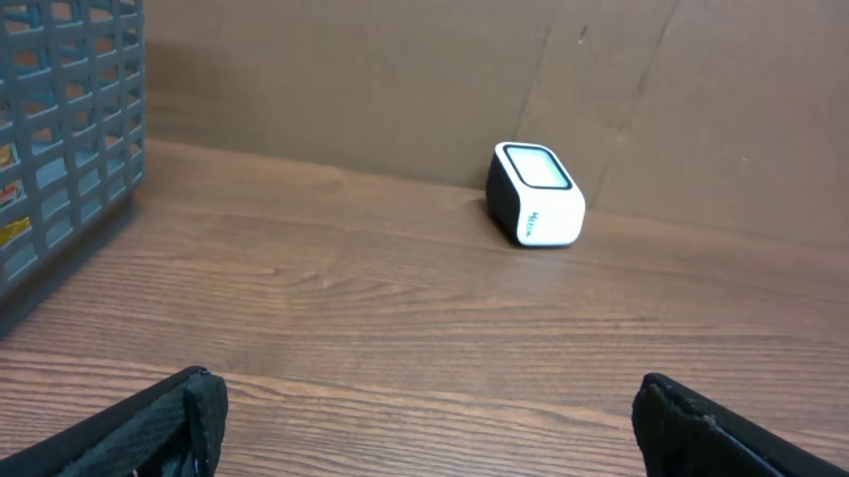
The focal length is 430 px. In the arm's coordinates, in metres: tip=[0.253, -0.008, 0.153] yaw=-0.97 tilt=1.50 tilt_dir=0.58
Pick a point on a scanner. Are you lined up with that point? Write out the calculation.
Scanner: at (535, 195)
Spot straight below the gripper: below the image
Gap right in the image ≈ 0.145 m
Gap up in the image ≈ 0.376 m
Image right, in the arm's axes = (cos(yaw), sin(yaw)) = (cos(-0.97), sin(-0.97)) = (0.565, -0.825)
Image up, in the arm's axes = (-sin(yaw), cos(yaw)) = (0.825, 0.565)
Move = gap right · image right + gap up · image up = 0.145 · (0.565, -0.825) + 0.376 · (0.825, 0.565) = (0.392, 0.093) m
New position = tip + move = (0.253, -0.008) + (0.392, 0.093) = (0.645, 0.085) m
Length of the move = √(0.392² + 0.093²) = 0.403 m
Lined up (within 0.02 m)? 0.403 ≥ 0.02, so no
